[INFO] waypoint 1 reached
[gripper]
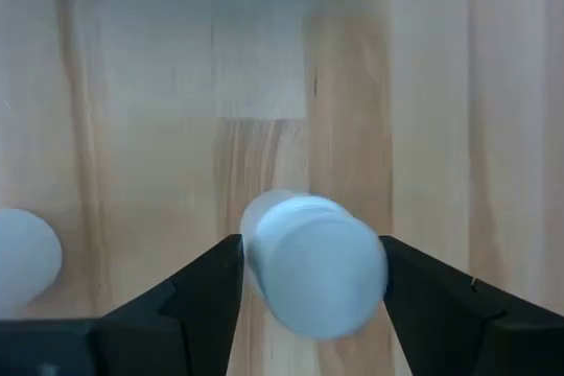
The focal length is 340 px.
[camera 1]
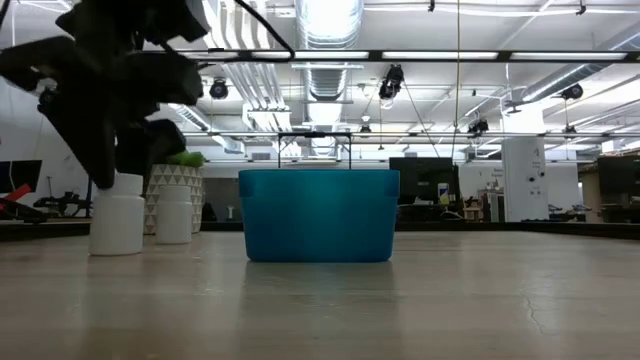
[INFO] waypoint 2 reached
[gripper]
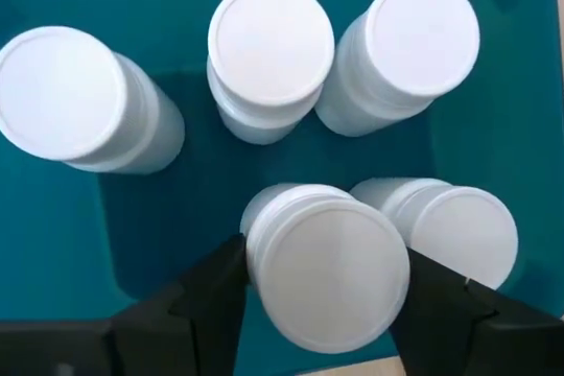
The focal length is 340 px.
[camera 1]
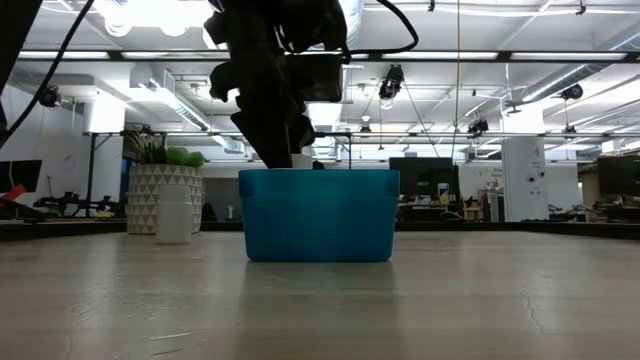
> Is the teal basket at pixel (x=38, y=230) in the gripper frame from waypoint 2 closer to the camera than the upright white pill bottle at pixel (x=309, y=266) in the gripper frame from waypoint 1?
no
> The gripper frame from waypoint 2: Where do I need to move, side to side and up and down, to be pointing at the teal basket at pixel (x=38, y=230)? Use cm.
left: 9.4 and up: 0.3
